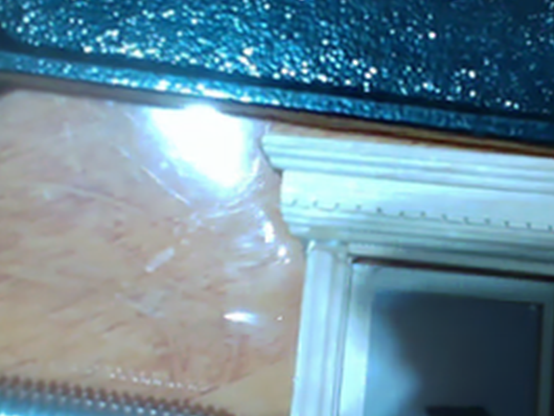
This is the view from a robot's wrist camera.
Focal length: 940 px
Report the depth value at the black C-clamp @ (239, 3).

220 mm

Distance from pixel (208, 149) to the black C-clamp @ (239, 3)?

37 mm

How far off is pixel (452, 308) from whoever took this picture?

217 mm

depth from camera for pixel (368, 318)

217 mm

